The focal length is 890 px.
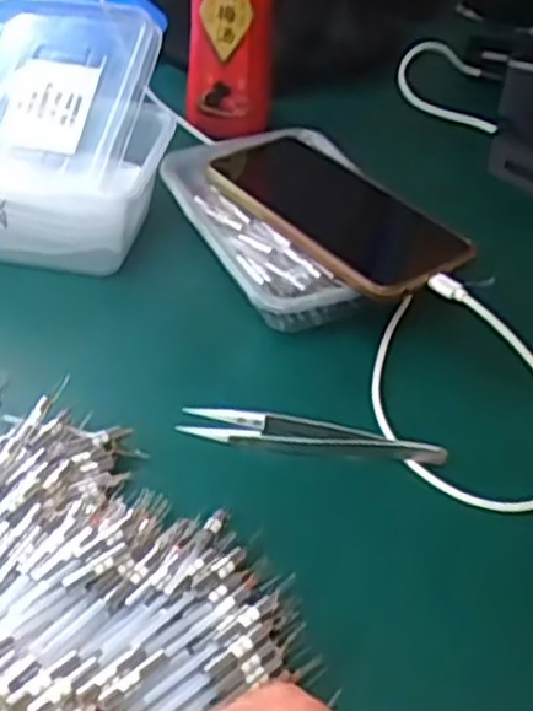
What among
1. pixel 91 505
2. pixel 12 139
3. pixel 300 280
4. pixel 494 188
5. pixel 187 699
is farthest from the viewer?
pixel 494 188

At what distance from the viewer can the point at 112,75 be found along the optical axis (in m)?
0.561

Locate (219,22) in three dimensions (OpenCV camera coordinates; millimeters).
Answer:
(-33, -233, 610)

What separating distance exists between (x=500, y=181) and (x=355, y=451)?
0.300m

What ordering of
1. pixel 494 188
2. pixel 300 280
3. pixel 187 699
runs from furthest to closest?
1. pixel 494 188
2. pixel 300 280
3. pixel 187 699

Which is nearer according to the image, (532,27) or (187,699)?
(187,699)

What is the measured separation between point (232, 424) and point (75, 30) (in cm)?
31.5

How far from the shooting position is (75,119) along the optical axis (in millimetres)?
548

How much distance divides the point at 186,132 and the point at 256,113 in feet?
0.184

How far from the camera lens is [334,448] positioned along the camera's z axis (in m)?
0.428

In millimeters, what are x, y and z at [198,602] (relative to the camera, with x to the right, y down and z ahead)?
(-26, 94, 346)

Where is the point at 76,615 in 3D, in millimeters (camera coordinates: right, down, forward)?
(-70, 96, 331)

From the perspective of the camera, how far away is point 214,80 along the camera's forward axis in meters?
0.637

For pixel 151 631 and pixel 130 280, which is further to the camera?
pixel 130 280

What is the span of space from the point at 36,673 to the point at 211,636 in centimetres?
6.4

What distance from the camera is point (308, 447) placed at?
42.8cm

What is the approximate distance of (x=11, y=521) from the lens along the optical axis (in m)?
0.359

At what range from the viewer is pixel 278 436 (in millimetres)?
432

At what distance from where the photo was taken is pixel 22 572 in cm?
34.2

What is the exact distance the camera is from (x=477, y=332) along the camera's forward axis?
1.561ft

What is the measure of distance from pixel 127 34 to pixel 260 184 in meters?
0.175

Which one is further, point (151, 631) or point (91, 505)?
point (91, 505)

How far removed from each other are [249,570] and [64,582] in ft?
0.239
